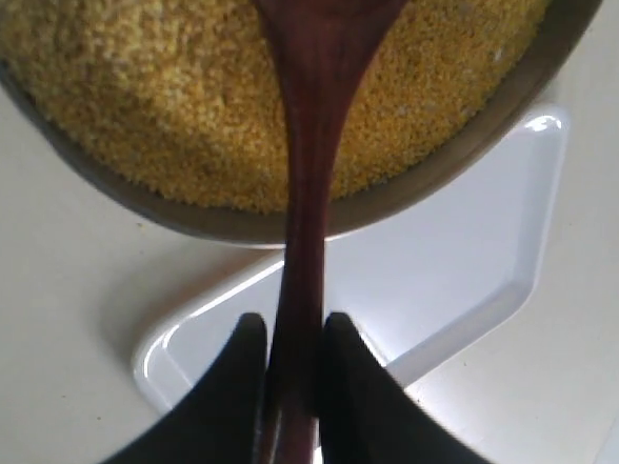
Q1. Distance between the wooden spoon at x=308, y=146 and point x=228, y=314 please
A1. Approx. 16.1cm.

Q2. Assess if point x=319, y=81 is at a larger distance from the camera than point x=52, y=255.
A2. No.

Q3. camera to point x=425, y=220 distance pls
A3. Approx. 29.2cm.

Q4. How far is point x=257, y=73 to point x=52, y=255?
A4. Approx. 11.2cm.

